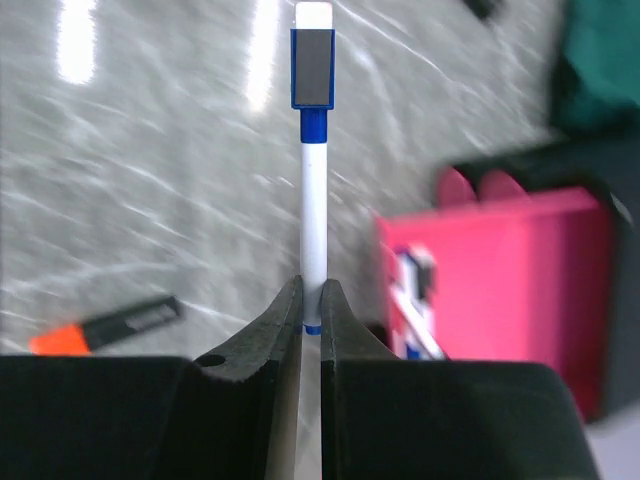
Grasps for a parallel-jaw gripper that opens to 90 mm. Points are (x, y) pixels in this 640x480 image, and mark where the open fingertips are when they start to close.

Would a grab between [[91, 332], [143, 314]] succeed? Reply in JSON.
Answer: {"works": false, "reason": "too_narrow"}

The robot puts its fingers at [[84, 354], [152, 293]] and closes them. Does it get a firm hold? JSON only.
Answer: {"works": false, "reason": "slips"}

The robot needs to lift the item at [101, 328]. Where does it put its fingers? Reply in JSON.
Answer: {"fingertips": [[103, 299], [122, 349]]}

